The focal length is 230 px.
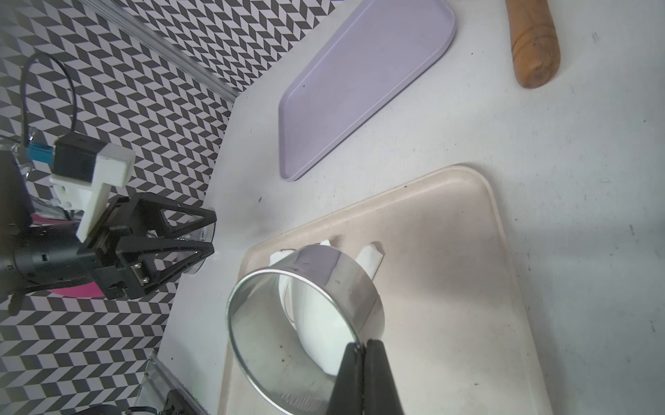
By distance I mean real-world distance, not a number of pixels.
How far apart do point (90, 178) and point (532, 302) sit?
0.357 metres

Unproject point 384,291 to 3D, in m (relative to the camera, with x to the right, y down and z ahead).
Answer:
(0.039, 0.064, 0.206)

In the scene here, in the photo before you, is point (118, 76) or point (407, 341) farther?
point (118, 76)

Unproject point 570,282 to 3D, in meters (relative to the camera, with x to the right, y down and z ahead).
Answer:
(0.136, 0.038, 0.138)

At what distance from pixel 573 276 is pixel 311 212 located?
23.9 cm

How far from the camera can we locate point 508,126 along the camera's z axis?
186mm

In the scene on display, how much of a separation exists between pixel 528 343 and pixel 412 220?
10.9cm

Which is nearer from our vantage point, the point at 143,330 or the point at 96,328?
the point at 96,328

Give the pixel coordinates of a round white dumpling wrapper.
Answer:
[321, 315]

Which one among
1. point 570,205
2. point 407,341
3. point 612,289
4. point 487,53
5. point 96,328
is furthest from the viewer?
point 96,328

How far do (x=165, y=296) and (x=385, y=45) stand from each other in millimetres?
704

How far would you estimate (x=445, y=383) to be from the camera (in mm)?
161

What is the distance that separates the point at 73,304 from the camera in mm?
484

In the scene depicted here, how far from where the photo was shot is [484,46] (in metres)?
0.220

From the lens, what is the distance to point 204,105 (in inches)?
27.39

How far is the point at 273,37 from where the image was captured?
1.807 ft

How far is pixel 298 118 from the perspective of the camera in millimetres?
388

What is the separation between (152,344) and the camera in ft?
1.894

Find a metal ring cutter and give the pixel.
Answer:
[305, 274]
